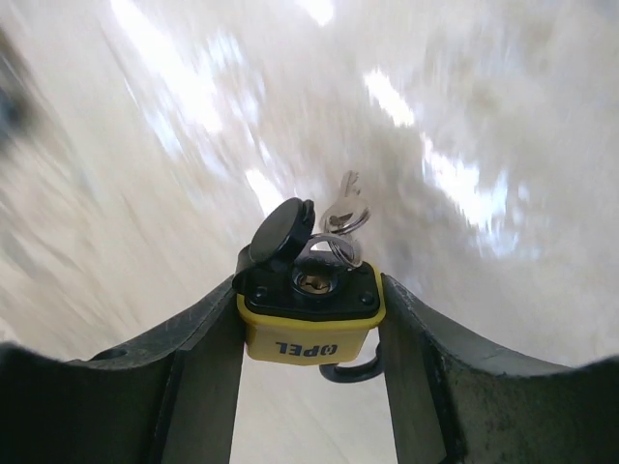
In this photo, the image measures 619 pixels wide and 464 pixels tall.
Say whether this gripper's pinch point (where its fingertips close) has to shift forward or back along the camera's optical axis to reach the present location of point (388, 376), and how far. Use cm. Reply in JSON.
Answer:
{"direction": "back", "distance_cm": 2.4}

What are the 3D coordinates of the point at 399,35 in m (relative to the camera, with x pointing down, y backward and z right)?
(-0.102, -0.190, 0.042)

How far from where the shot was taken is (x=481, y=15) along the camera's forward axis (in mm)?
181

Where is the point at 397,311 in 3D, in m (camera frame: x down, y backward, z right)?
(0.022, -0.111, 0.023)

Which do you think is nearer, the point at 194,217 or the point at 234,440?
the point at 194,217

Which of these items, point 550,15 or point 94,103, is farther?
point 94,103

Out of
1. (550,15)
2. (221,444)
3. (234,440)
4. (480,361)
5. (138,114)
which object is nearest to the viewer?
(480,361)

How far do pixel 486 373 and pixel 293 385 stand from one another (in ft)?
0.700

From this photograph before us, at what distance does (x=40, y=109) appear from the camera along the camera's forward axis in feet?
0.784

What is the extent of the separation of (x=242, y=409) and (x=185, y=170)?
16.5cm

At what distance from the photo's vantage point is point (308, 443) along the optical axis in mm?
257

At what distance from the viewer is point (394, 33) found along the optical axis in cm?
19.0

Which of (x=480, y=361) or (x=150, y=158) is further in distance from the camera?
(x=150, y=158)

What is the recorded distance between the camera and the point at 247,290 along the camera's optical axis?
4.97 inches

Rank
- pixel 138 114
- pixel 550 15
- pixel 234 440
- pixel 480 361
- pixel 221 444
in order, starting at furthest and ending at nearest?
pixel 234 440 > pixel 138 114 > pixel 550 15 > pixel 221 444 > pixel 480 361

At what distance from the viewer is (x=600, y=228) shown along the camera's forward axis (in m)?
0.192

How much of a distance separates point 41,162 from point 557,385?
301 millimetres

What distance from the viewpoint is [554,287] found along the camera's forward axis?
0.664ft

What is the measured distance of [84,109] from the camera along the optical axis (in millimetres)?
233

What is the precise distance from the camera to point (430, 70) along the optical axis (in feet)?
0.625

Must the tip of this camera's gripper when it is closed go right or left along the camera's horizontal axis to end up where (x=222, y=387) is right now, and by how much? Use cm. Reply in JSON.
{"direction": "left", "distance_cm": 2.4}

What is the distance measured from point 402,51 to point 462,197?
0.081m

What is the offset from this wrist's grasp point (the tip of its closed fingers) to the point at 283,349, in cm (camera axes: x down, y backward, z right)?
(2.1, 1.6, -1.0)

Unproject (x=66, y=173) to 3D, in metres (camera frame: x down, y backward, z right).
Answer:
(-0.042, -0.246, -0.164)

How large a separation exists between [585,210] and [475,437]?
6.93 inches

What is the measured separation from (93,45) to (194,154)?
88 mm

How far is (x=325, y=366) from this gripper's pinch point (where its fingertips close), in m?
0.046
